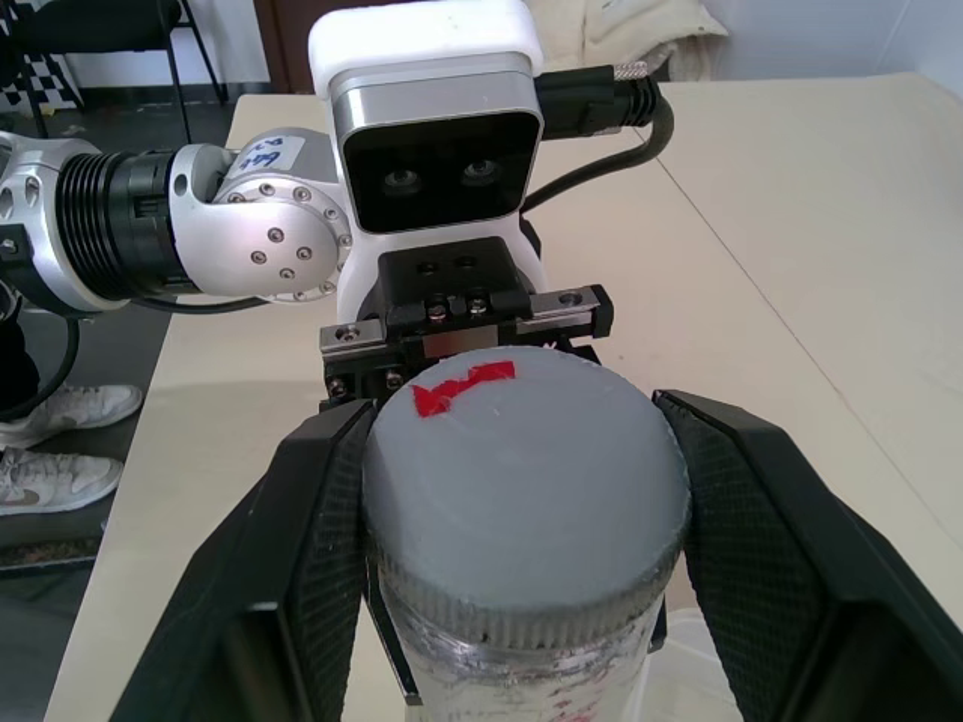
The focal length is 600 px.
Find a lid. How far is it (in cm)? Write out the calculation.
Location: (521, 465)
Edges: (364, 497), (688, 497)
Span in the image = 688 − 364 = 324 px
Actual span ≈ 4.6 cm
Depth = focal length × actual span ÷ span in the image = 600 × 4.6 ÷ 324 = 8.5 cm
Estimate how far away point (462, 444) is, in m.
0.086
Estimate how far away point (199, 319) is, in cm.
36.5
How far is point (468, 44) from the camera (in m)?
0.111
